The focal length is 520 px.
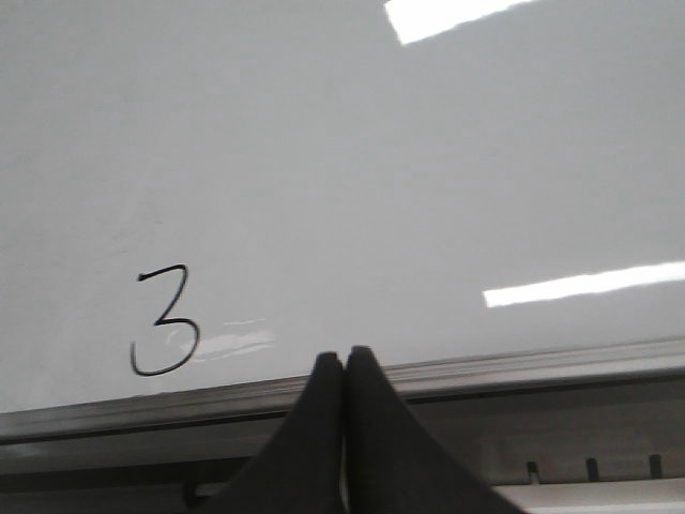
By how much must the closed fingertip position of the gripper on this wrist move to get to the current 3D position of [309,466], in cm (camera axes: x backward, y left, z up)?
(4.6, 0.6, 0.2)

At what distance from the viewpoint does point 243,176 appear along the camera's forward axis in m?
0.390

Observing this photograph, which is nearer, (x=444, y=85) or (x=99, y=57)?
(x=444, y=85)

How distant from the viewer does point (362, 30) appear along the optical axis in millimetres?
371

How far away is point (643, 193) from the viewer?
0.299m

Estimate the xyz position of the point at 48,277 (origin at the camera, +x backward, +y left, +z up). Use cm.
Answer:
(-44.4, 25.1, -2.7)

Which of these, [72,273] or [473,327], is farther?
[72,273]

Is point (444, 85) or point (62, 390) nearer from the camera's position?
point (444, 85)

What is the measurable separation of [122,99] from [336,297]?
0.254 meters

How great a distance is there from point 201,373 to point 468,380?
0.191 m

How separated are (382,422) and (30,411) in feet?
1.478

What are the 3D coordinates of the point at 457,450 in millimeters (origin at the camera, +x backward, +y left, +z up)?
(-381, -80, -148)

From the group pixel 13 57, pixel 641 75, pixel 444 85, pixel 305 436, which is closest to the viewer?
pixel 305 436

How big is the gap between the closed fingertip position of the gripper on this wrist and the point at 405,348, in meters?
0.221

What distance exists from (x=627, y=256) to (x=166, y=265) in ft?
1.035

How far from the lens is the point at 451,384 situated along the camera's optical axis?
0.316 metres

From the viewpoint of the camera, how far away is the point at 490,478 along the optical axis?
1.302 feet

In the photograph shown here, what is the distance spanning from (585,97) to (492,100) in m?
0.054

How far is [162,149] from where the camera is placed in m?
0.419

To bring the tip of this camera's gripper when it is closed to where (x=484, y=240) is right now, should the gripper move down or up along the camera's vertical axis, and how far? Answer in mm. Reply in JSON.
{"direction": "up", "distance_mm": 35}

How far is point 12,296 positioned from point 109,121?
173mm

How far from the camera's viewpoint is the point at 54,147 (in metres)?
0.462

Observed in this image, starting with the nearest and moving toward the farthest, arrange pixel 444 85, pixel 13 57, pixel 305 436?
pixel 305 436 < pixel 444 85 < pixel 13 57

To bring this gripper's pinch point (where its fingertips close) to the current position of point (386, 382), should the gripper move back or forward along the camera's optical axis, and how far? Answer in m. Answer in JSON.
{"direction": "back", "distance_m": 0.020}

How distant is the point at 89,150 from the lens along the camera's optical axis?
0.447 metres

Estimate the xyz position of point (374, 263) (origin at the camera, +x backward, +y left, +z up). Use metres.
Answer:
(-0.347, -0.018, -0.012)

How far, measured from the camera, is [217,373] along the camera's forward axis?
0.378 metres
